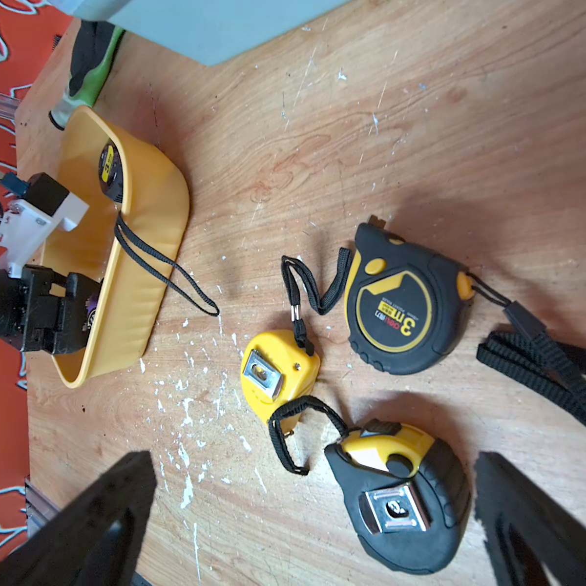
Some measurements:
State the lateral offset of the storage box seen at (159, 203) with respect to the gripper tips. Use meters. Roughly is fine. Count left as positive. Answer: 0.14
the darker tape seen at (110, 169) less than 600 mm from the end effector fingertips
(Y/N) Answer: Y
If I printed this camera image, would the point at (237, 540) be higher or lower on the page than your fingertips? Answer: lower
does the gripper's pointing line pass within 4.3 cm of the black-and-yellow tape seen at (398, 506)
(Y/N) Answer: N
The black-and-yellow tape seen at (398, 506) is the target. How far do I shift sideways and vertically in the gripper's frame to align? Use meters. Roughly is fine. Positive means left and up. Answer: (-0.04, -0.07)
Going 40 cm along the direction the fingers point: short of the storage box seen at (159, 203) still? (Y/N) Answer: N
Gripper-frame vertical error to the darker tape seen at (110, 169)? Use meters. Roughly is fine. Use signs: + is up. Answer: 0.04
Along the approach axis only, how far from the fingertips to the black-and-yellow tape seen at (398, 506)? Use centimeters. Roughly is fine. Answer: 4
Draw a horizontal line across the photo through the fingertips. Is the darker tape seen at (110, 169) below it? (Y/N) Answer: N
